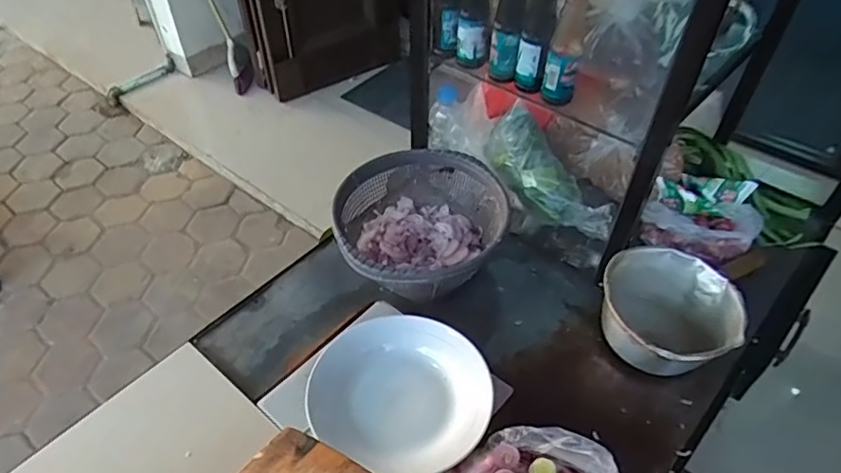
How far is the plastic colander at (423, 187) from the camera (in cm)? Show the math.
Endpoints: (331, 227), (508, 227)
Actual span ≈ 26.4 cm
Apparent span = 508 − 331 = 177 px
Focal length ≈ 570 px
Depth = focal length × actual span / apparent span = 570 × 26.4 / 177 = 85.0 cm
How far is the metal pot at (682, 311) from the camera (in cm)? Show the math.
Endpoints: (600, 314), (746, 314)
Actual span ≈ 19.1 cm
Apparent span = 746 − 600 = 146 px
Depth = focal length × actual span / apparent span = 570 × 19.1 / 146 = 74.6 cm
